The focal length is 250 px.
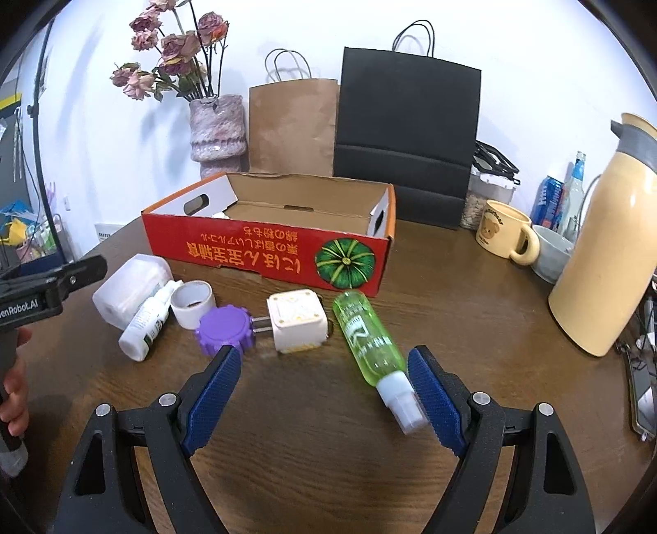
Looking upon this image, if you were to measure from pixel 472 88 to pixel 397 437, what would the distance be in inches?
19.58

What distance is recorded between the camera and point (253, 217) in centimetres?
42.6

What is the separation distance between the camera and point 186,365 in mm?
177

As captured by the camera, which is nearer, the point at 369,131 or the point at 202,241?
the point at 202,241

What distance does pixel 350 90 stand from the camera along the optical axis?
0.347 metres

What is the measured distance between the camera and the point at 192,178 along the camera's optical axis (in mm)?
616

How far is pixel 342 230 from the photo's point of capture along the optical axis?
0.392 m

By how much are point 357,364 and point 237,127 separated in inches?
20.36

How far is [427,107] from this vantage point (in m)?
0.331

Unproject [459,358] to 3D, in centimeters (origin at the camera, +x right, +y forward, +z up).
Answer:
(12.1, 19.6, -7.2)

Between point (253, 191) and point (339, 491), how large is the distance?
0.481 m

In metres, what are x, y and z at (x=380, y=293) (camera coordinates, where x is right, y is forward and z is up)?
(0.061, 0.269, -0.016)

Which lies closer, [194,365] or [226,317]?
[194,365]

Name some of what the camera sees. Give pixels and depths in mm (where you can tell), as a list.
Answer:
- white plug adapter (296, 321): 185 mm
- cream thermos (604, 263)
- bowl (550, 255)
- purple cap (223, 328): 193 mm
- green spray bottle (367, 336): 178 mm
- yellow mug (505, 234): 337 mm

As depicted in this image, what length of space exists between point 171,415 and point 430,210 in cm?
47.2

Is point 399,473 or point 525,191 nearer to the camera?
point 399,473

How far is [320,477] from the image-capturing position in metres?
0.118

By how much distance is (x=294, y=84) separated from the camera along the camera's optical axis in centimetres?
39.4
